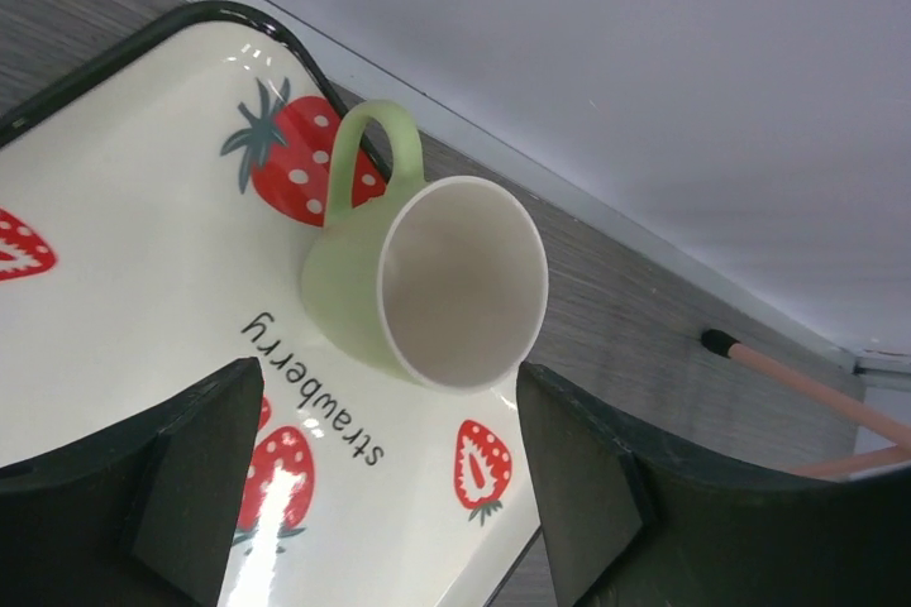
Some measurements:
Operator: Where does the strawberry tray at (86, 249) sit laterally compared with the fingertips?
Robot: 0.127 m to the left.
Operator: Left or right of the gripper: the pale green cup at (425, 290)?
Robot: Looks like right.
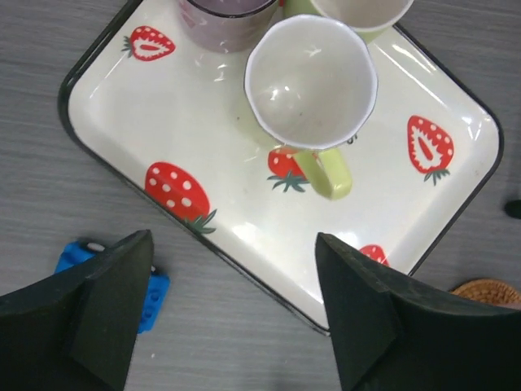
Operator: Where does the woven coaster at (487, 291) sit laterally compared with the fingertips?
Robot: 0.255 m to the right.
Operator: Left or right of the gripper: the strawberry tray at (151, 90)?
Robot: Looks like left.
